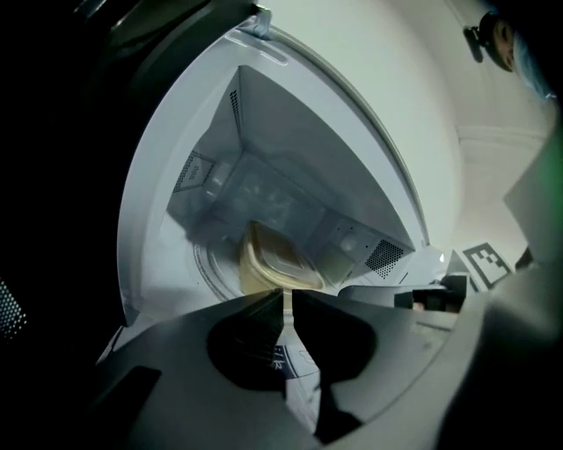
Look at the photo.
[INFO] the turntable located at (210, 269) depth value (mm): 145
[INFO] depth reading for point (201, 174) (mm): 186
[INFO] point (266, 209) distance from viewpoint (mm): 342
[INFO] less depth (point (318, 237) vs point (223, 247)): point (223, 247)
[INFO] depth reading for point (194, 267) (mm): 133
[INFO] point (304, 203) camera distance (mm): 361
